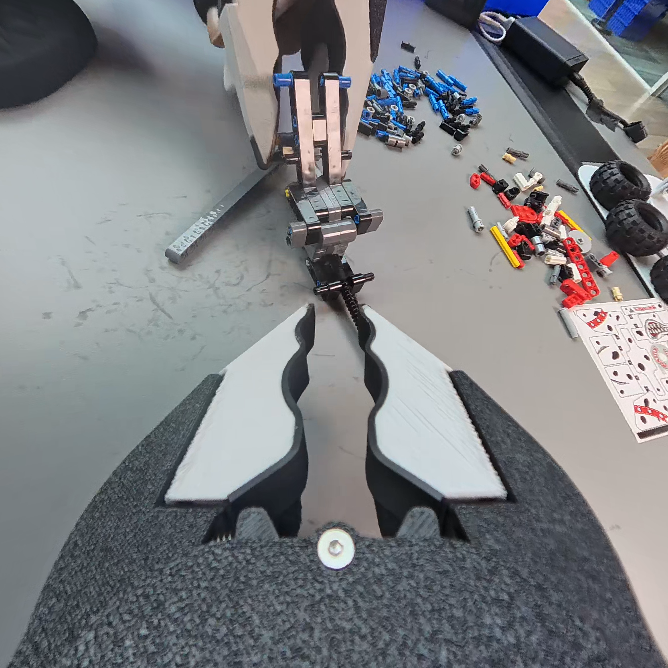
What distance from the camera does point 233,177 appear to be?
21.9cm

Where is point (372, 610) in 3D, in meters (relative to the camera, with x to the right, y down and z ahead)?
(0.005, 0.039, 0.044)

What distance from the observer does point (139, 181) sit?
19.8cm

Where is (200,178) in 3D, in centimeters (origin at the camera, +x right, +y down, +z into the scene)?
(-8.6, -10.0, 21.1)

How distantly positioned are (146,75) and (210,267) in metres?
0.169

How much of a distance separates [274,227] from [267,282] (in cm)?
4.2

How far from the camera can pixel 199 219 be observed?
18.9 cm

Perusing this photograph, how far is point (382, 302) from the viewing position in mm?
208

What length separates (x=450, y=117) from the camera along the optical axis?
32.3cm

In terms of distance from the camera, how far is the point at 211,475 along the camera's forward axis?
66 mm

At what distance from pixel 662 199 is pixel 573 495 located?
48.0 cm

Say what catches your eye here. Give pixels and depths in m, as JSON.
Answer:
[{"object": "sticker sheet", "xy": [658, 368], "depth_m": 0.251}]

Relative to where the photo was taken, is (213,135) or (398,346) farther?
(213,135)

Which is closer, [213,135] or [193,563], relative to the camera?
[193,563]

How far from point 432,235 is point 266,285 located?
0.450 ft

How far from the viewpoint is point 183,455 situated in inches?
2.78

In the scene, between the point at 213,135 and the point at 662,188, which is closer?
the point at 213,135

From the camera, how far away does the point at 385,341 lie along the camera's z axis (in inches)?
4.29
